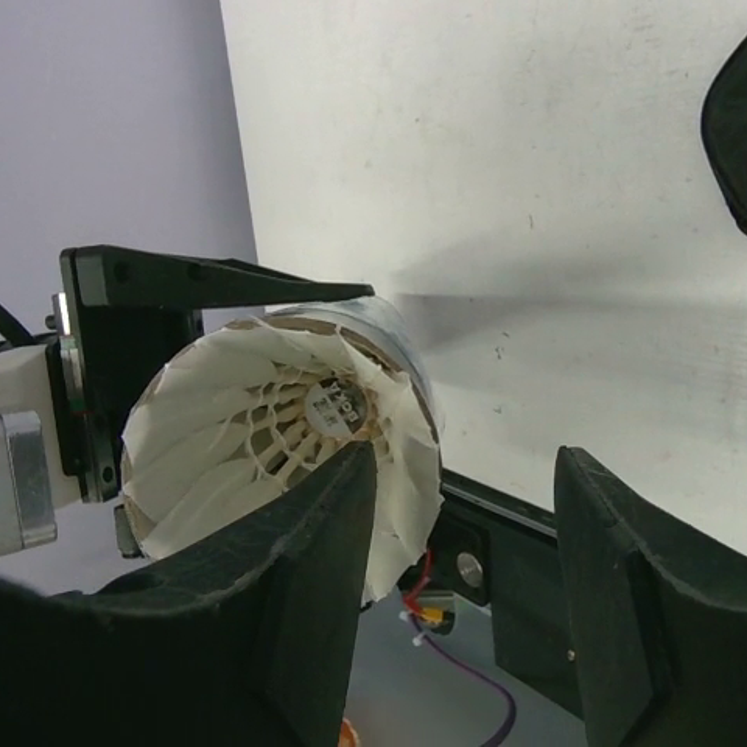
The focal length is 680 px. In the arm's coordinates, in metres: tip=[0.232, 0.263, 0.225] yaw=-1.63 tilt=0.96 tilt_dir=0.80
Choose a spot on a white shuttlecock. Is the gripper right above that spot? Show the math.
White shuttlecock: at (265, 428)
Where the gripper would land: (462, 454)
Gap right in the picture ≈ -0.043 m
Gap up in the picture ≈ 0.000 m
Picture right, in the arm's axes = (cos(yaw), sin(yaw)) = (cos(-1.63), sin(-1.63)) = (-0.059, -0.998)
Picture up, in the arm's axes = (-sin(yaw), cos(yaw)) = (0.998, -0.059)
Move = gap right × picture right + gap up × picture up = -0.043 × (-0.059, -0.998) + 0.000 × (0.998, -0.059) = (0.003, 0.043) m
Target = tip + move = (0.232, 0.263) + (0.003, 0.043) = (0.235, 0.306) m
Length of the move = √(0.003² + 0.043²) = 0.043 m
Lined up (within 0.02 m)? 0.043 ≥ 0.02, so no
